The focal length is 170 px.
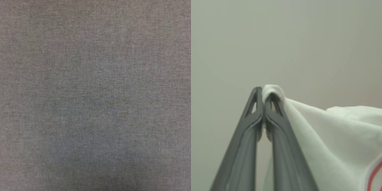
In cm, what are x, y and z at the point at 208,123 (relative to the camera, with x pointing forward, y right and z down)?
(31.9, -15.5, 5.8)

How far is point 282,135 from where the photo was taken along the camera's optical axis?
0.075 metres

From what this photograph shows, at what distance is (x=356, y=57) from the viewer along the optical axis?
318mm

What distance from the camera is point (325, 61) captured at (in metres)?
0.315

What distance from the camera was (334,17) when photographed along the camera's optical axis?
343mm

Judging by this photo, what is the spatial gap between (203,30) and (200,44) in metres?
0.028

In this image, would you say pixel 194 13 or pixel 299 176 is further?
pixel 194 13

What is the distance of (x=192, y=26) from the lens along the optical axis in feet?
0.996

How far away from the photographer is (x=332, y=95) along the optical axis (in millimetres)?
311

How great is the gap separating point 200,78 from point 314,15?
0.866 ft

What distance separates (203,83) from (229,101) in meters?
0.065

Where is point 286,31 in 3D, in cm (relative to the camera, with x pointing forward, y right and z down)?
(32.9, 0.0, -12.8)

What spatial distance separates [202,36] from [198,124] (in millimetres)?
178

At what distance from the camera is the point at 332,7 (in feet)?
1.118

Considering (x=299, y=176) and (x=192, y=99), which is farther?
(x=192, y=99)

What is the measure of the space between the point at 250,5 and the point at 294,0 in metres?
0.091

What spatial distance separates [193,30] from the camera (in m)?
0.305

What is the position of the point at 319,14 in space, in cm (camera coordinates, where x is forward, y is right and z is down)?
(34.0, 6.7, -16.5)

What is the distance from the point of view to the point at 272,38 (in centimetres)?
32.6

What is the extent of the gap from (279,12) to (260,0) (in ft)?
0.151
